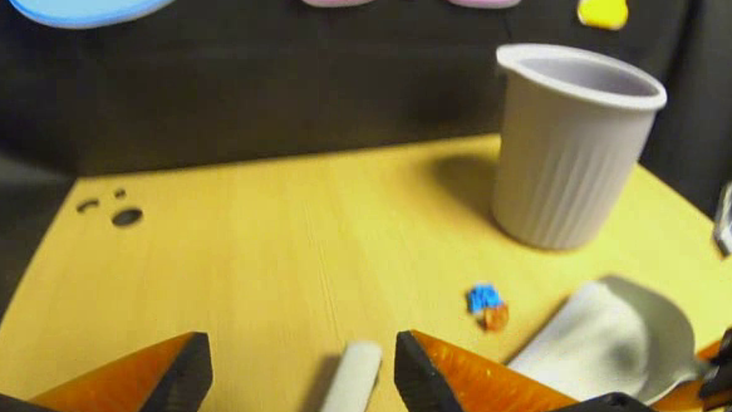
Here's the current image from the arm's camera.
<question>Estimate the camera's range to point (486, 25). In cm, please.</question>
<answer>around 43.5 cm</answer>
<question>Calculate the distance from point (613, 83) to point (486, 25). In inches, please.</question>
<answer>around 7.4 in</answer>
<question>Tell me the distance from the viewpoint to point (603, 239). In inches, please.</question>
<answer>around 20.5 in</answer>
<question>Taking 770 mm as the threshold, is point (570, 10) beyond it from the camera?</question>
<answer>no</answer>
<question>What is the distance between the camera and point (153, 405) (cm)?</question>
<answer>around 8.1 cm</answer>
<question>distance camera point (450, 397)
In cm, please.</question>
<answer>around 9.8 cm</answer>
